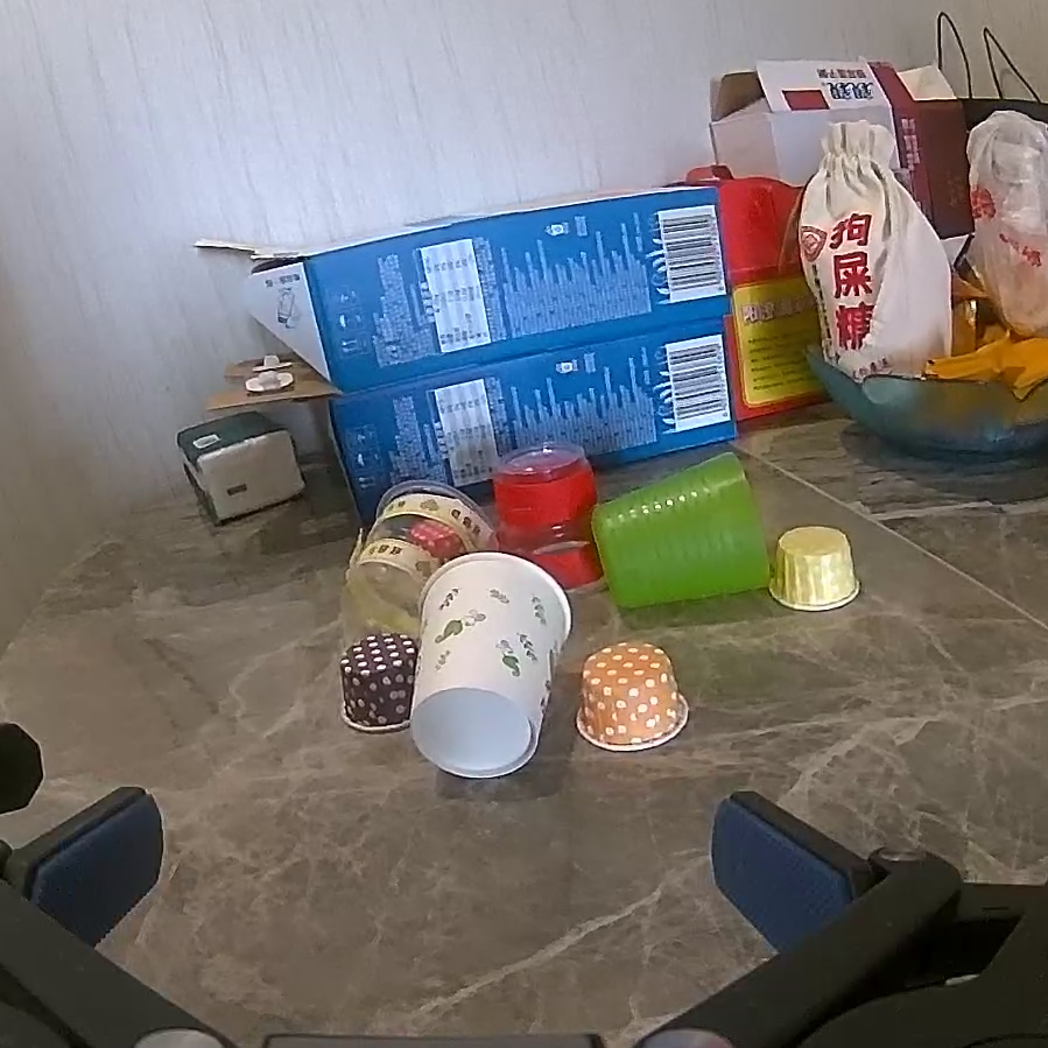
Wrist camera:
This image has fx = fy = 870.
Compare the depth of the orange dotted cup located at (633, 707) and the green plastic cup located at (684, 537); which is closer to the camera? Closer: the orange dotted cup
